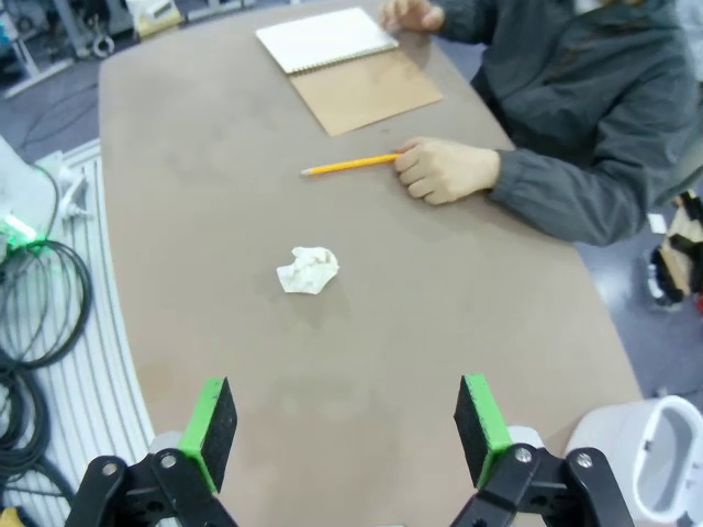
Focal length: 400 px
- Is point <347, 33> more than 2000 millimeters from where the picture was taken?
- No
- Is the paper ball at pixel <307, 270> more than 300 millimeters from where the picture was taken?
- Yes
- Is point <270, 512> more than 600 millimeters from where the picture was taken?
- No
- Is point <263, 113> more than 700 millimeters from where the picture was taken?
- No
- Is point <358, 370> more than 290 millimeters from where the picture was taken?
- Yes
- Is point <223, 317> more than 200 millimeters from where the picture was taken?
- Yes
